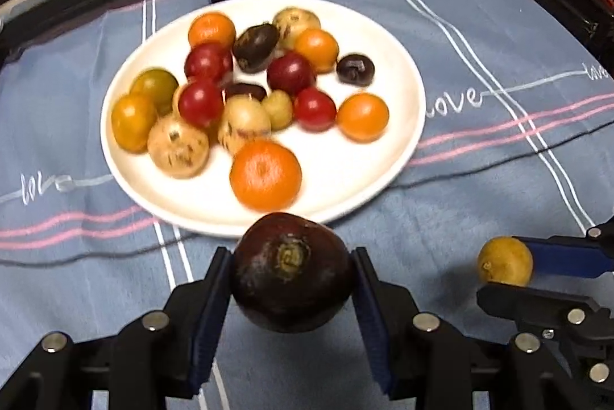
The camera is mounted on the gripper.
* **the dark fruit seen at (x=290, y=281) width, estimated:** 1.6 inches.
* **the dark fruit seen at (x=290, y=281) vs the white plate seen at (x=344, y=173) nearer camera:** The dark fruit.
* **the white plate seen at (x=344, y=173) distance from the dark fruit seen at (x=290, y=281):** 5.8 inches.
